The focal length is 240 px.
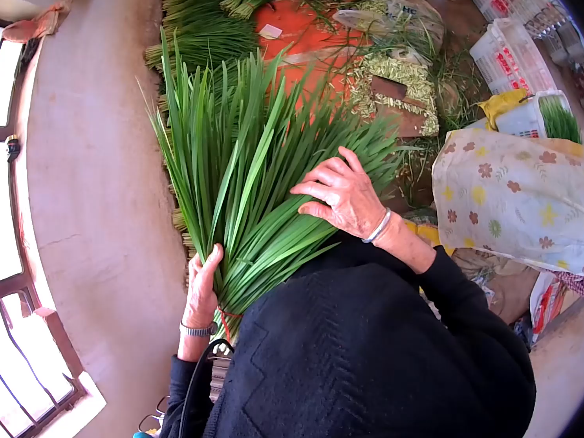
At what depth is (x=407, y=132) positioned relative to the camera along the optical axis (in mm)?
1056

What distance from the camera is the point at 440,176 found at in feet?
2.682

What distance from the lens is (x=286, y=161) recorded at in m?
0.358

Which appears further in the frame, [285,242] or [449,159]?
[449,159]

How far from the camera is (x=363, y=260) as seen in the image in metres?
0.372

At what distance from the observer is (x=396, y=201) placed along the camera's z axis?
4.117ft

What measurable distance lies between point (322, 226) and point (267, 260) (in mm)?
96

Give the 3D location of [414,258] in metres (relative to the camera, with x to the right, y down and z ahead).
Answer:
(0.181, 0.057, 0.316)

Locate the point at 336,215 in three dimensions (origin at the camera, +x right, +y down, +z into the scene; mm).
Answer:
(62, -5, 329)

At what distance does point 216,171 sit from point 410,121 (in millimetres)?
1081

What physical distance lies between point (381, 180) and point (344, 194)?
4.28 inches

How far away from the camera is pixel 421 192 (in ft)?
4.087

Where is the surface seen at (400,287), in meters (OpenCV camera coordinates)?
(0.131, 0.080, 0.259)

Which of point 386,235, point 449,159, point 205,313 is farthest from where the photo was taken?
point 449,159

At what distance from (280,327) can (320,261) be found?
0.169m

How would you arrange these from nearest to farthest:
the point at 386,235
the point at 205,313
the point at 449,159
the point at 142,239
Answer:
the point at 386,235, the point at 205,313, the point at 449,159, the point at 142,239

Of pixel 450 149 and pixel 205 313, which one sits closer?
pixel 205 313

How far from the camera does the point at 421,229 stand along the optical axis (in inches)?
39.04

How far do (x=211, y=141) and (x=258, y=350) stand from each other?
0.275 meters

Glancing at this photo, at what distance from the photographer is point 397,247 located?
0.319m

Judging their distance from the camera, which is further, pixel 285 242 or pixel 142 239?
pixel 142 239

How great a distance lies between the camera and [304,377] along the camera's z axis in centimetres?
16.2

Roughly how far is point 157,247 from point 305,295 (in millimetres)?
956
